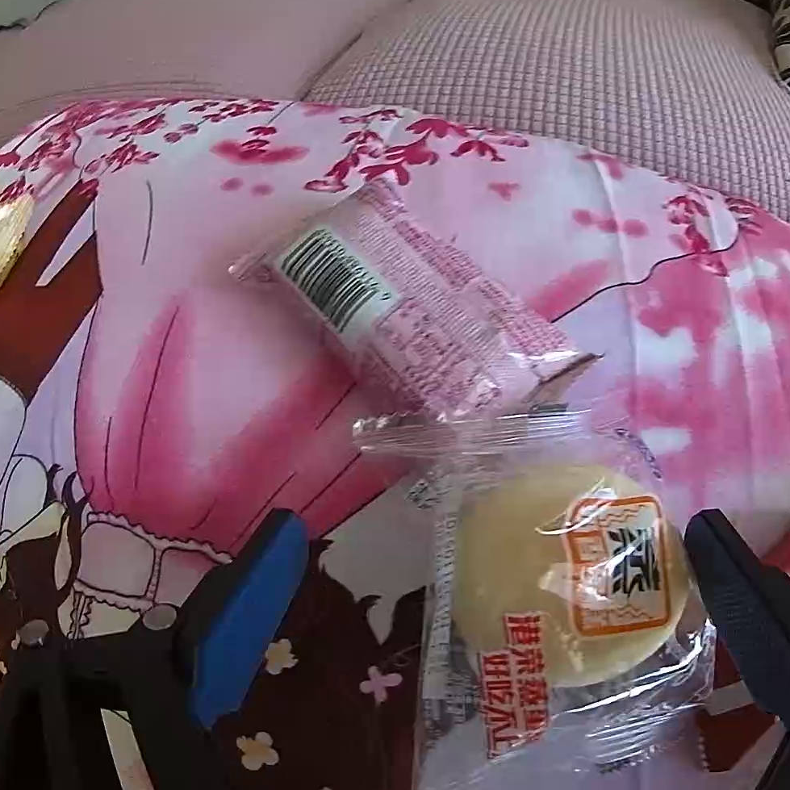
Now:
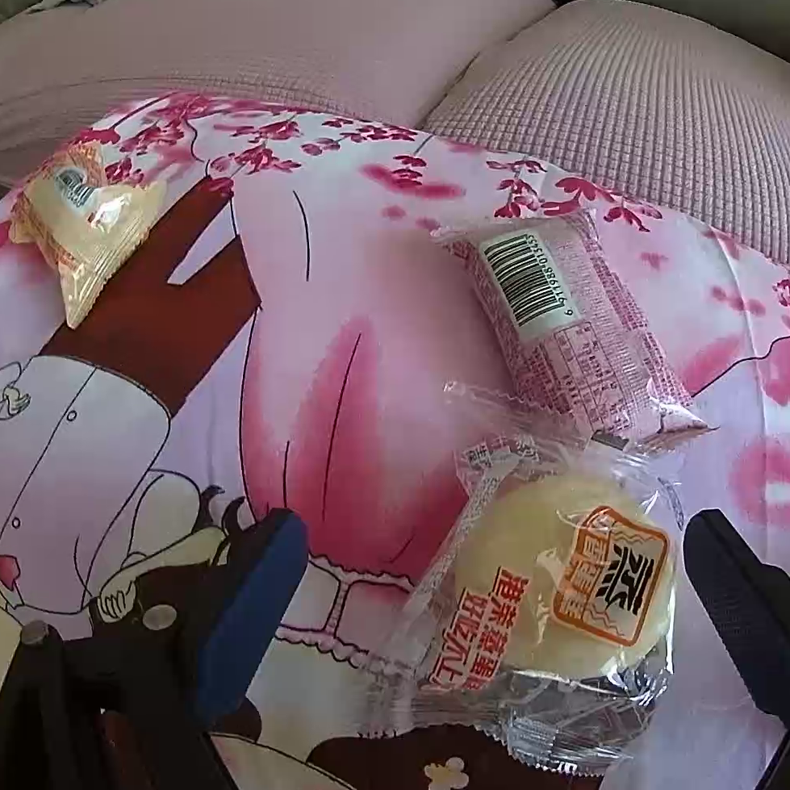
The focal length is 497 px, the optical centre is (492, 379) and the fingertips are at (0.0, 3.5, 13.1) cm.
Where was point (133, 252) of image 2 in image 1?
[15, 263]
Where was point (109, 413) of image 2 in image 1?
out of view
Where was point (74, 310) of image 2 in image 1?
out of view
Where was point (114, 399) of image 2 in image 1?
out of view
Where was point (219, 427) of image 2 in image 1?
[61, 410]
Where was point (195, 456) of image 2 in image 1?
[43, 439]
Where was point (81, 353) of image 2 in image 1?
out of view
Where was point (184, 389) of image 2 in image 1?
[37, 380]
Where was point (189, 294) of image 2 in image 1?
[50, 293]
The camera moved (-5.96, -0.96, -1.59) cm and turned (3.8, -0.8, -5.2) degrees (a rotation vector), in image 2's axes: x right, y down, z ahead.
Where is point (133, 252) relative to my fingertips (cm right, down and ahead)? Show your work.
Same point in image 1: (15, 263)
Lens distortion: too large to triangulate
Depth ~ 16.4 cm
Right of the camera ~ -15.1 cm
Down from the camera ~ -5.4 cm
Offset = (right, down, depth) - fingertips = (-15.1, -5.4, 16.4) - (0.0, 3.5, 13.1) = (-15.1, -8.9, 3.3) cm
Between the fingers? no
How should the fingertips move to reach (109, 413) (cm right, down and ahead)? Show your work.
Same point in image 1: out of view, so can't triangulate
Depth ~ 12.9 cm
Right of the camera ~ -12.8 cm
Down from the camera ~ 1.1 cm
Offset = (right, down, depth) - fingertips = (-12.8, 1.1, 12.9) - (0.0, 3.5, 13.1) = (-12.8, -2.4, -0.2) cm
Between the fingers? no
